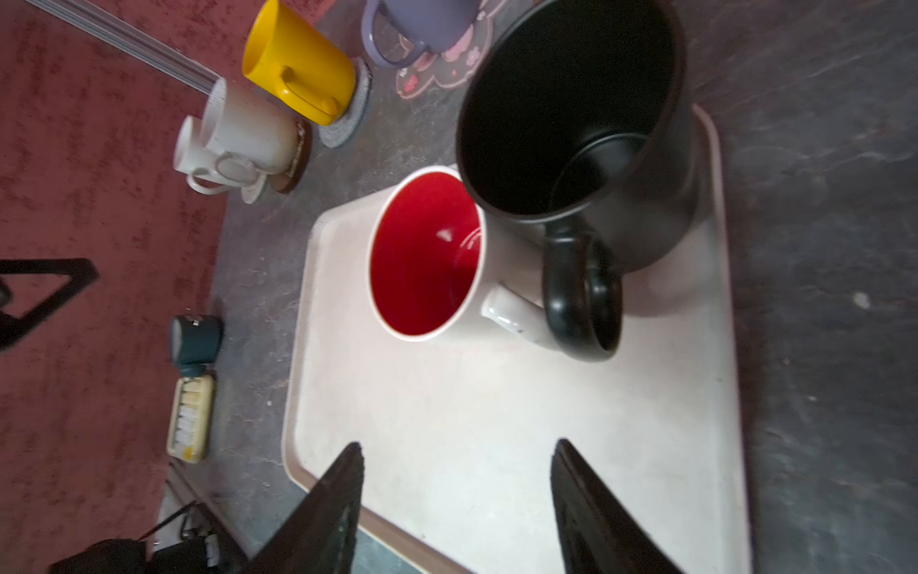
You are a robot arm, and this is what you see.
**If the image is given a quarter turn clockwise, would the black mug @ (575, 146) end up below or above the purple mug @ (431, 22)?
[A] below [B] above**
A

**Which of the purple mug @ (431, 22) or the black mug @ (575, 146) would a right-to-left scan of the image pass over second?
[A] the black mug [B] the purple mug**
B

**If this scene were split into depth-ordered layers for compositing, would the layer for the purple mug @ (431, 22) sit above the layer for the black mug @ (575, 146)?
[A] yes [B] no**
B

